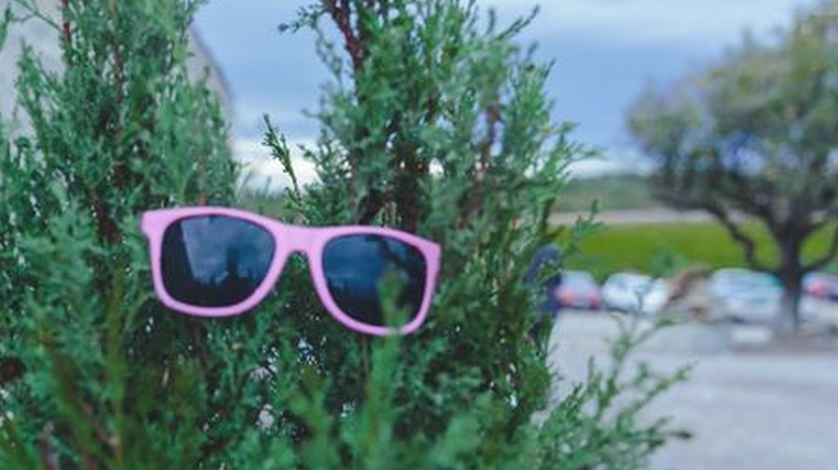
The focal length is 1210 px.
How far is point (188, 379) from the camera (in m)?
0.576
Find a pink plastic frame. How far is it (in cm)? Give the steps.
Location: (280, 259)
Edges: (152, 244), (433, 281)
Size in pixels = √((433 − 152)² + (281 − 244)²) = 283 px
Physical size ≈ 13.9 cm
Depth = focal length × physical size / size in pixels = 1210 × 13.9 / 283 = 59.4 cm
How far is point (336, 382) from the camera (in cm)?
62.0
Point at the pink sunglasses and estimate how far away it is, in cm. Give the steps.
Location: (261, 251)
Edges: (152, 251), (433, 281)
Size in pixels = √((433 − 152)² + (281 − 251)²) = 283 px
Physical size ≈ 13.9 cm
Depth = focal length × physical size / size in pixels = 1210 × 13.9 / 283 = 59.4 cm
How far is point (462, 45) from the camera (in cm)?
59.6
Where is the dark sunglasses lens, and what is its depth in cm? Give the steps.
Location: (214, 261)
Edges: (162, 266), (272, 251)
Size in pixels = √((272 − 162)² + (266 − 251)²) = 111 px
Physical size ≈ 5.5 cm
Depth = focal length × physical size / size in pixels = 1210 × 5.5 / 111 = 60.0 cm
